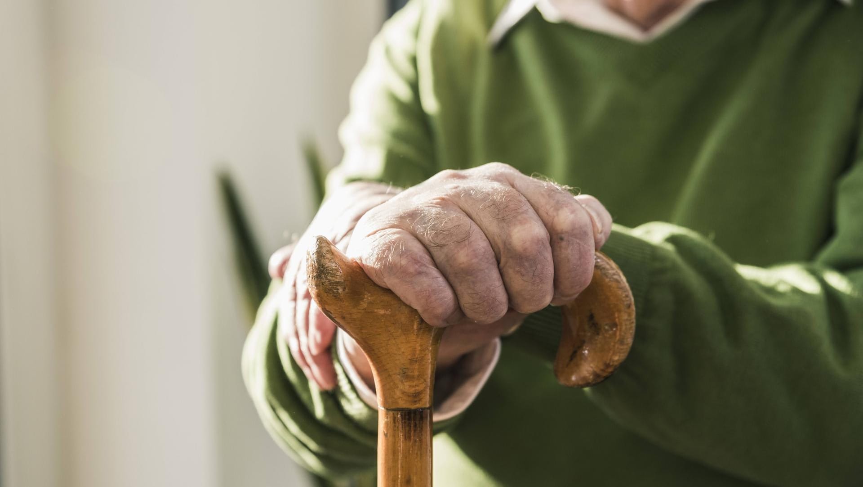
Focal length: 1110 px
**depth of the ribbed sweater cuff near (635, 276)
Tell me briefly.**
I'd say 48.0 centimetres.

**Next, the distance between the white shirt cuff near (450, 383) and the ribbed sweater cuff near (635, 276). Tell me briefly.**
They're about 10.1 centimetres apart.

